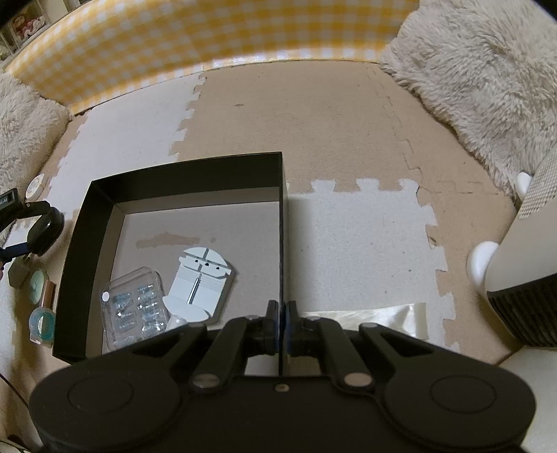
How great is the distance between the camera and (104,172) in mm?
305

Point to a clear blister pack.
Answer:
(134, 307)

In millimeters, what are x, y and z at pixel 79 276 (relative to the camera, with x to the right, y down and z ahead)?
(-197, 34, 190)

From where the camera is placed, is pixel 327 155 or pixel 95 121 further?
pixel 95 121

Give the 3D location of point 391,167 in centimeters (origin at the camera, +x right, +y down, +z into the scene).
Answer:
(11.8, -8.2, 26.3)

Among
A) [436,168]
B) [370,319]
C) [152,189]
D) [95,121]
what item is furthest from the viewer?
[95,121]

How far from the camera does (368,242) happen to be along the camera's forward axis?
0.23 meters

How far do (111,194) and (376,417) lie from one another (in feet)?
0.94

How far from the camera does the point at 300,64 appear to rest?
0.37 m

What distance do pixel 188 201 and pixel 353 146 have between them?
19.2 cm

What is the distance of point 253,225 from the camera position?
0.797 feet

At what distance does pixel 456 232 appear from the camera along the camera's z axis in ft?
0.74

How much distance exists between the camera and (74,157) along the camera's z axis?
0.34m

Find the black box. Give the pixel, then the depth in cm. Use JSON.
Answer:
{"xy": [188, 171], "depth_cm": 20.7}

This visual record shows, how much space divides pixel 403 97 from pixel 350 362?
388mm

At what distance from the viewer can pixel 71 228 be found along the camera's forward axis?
27.0 centimetres

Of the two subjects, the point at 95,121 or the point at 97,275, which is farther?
the point at 95,121

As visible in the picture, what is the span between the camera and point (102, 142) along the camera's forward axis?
1.112 feet

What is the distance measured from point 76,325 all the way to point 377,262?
0.29 m
